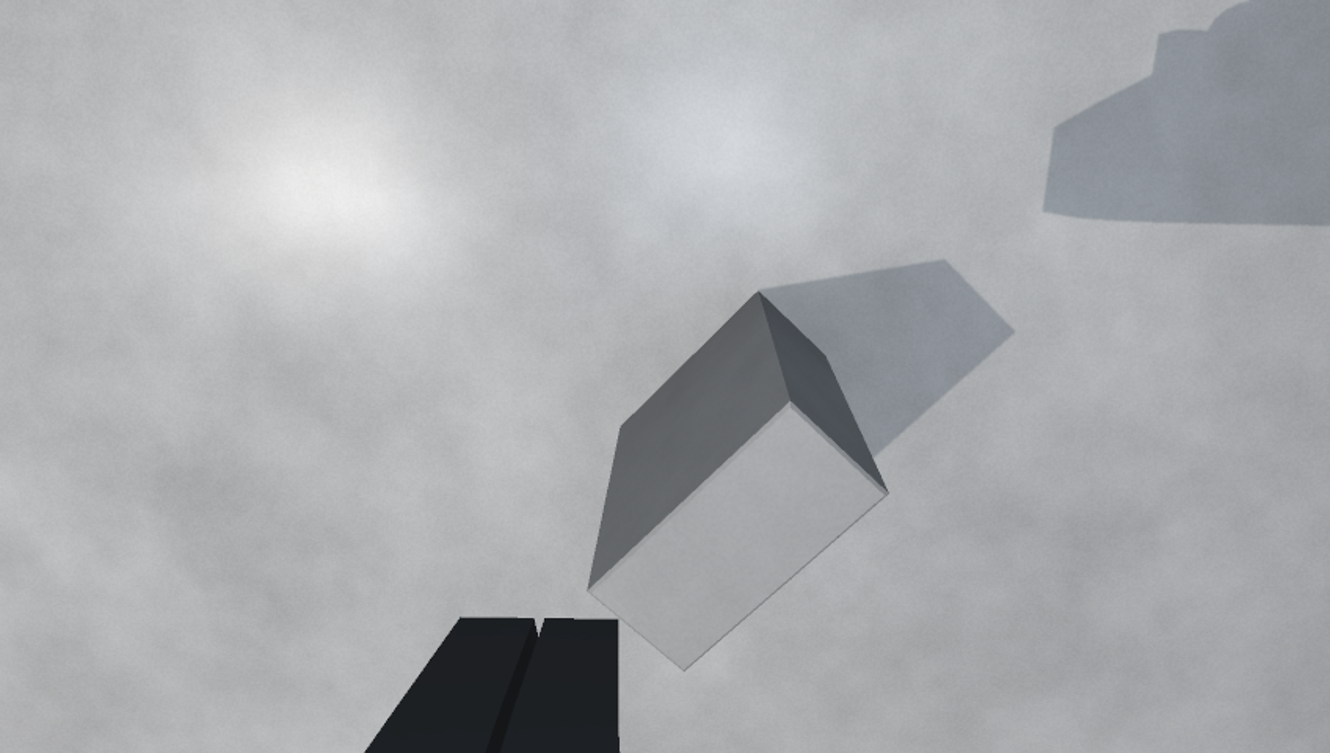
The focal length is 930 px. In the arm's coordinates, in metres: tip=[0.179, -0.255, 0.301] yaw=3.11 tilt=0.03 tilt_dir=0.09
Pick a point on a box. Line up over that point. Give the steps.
Box: at (728, 485)
Going straight down, the gripper lands at: (649, 255)
Offset right in the picture ≈ 0.021 m
Offset up in the picture ≈ -0.028 m
Picture right, in the arm's axes = (cos(yaw), sin(yaw)) = (cos(3.11), sin(3.11)) = (-1.000, 0.032)
Picture up, in the arm's axes = (-sin(yaw), cos(yaw)) = (-0.032, -1.000)
Move = offset right · picture right + offset up · picture up = 0.021 · (-1.000, 0.032) + (-0.028) · (-0.032, -1.000) = (-0.020, 0.029) m
New position = tip + move = (0.179, -0.255) + (-0.020, 0.029) = (0.159, -0.226) m
Length of the move = √((-0.020)² + 0.029²) = 0.035 m
Lined up before the move (within 0.02 m)? 0.035 ≥ 0.02, so no
